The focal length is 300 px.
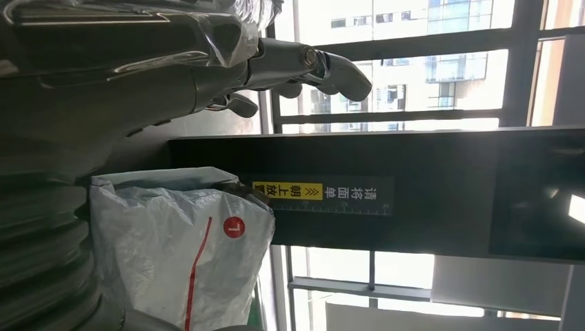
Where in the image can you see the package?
(179, 249)

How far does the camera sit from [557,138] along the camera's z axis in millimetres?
269
